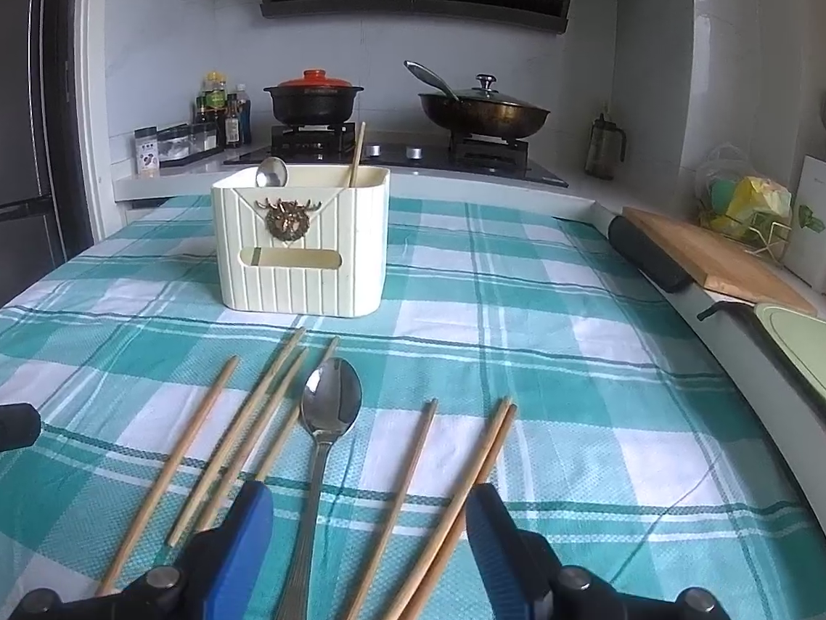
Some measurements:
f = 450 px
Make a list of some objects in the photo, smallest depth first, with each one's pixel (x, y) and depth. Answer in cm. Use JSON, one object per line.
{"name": "wooden chopstick", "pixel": [135, 530], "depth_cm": 21.2}
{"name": "wooden chopstick", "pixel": [207, 518], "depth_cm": 22.5}
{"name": "wooden chopstick", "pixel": [229, 438], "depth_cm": 27.7}
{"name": "cream utensil holder", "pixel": [316, 244], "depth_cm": 38.5}
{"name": "wooden cutting board", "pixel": [716, 263], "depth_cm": 41.9}
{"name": "metal spoon", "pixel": [272, 171], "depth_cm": 45.6}
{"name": "frying pan", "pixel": [484, 110], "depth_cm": 83.3}
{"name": "black pot with red lid", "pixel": [315, 98], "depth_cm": 91.8}
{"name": "gas stove", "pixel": [501, 158], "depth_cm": 93.3}

